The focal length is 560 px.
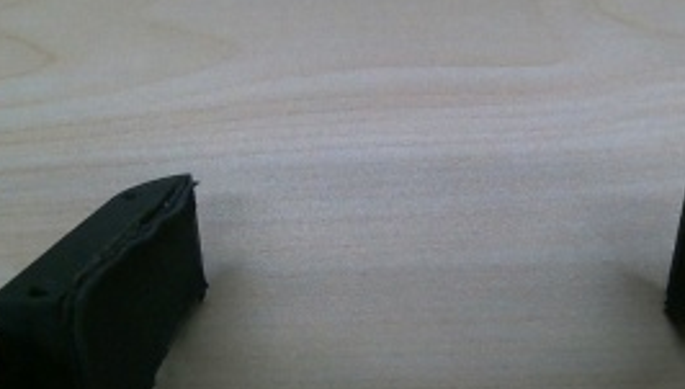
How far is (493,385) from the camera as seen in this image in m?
0.094

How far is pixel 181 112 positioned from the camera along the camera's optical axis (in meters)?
0.123

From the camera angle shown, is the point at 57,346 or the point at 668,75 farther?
the point at 668,75

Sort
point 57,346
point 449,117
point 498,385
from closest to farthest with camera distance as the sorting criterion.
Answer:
point 57,346, point 498,385, point 449,117

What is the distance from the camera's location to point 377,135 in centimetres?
11.7

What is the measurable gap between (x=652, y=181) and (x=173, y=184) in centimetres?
9.0

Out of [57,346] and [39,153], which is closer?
[57,346]

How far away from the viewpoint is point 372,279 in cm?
10.4

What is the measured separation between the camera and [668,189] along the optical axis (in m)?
0.107

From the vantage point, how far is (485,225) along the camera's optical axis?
0.106 meters

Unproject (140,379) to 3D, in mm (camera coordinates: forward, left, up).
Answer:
(75, 26, -24)

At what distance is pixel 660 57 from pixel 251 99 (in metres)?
0.092

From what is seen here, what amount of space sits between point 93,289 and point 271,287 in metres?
0.042

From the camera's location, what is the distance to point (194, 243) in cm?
9.0

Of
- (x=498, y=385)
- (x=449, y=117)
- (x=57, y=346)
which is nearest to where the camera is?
(x=57, y=346)

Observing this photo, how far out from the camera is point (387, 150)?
4.53 inches

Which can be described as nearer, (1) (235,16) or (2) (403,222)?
(2) (403,222)

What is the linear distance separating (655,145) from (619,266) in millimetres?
29

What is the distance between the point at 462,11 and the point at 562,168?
46 millimetres

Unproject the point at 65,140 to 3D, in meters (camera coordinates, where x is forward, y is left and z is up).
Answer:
(0.122, 0.058, 0.011)

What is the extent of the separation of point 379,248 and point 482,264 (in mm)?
20

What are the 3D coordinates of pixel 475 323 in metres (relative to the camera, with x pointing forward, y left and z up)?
(0.099, -0.024, -0.023)

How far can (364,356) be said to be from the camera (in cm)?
9.8
